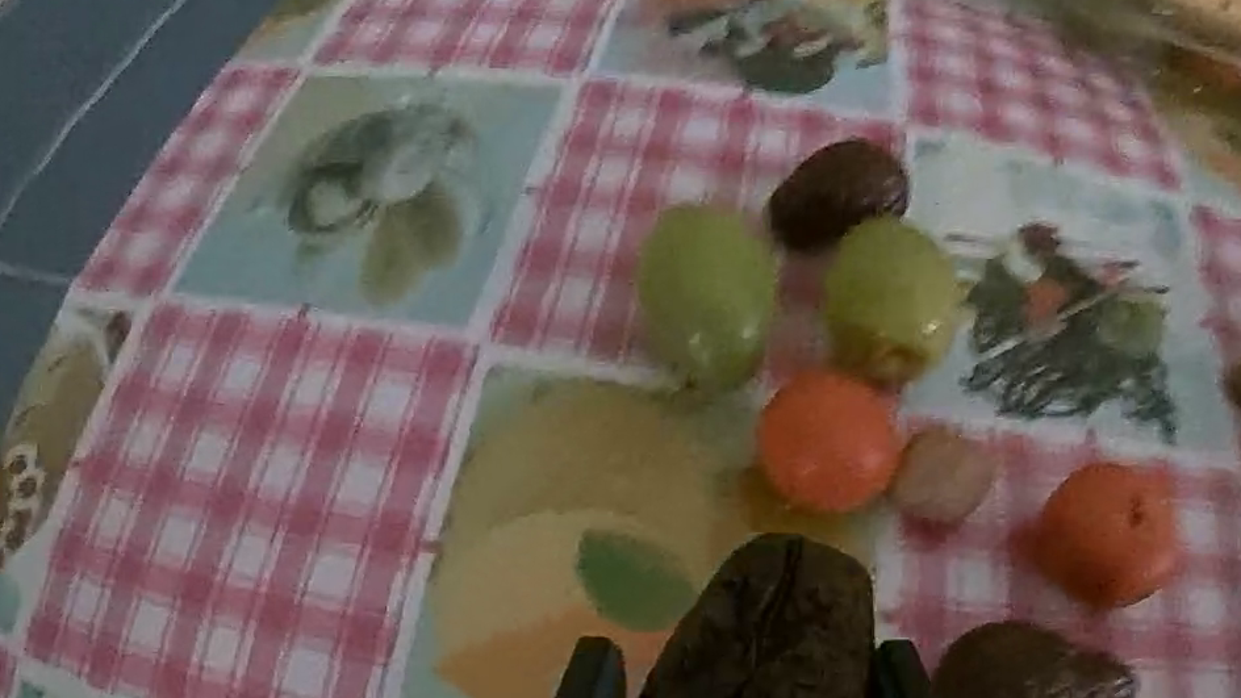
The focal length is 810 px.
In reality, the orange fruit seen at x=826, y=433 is 0.037 meters wide.
